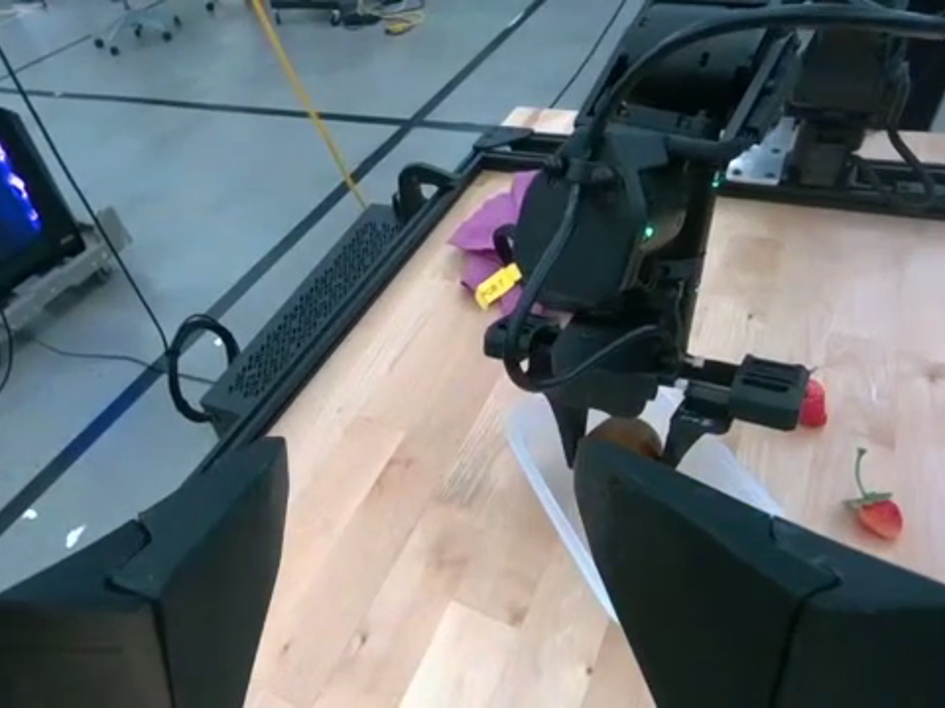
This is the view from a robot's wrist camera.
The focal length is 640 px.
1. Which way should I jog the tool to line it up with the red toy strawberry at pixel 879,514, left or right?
Right
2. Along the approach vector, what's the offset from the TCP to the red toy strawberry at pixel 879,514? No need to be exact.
Around 10 inches
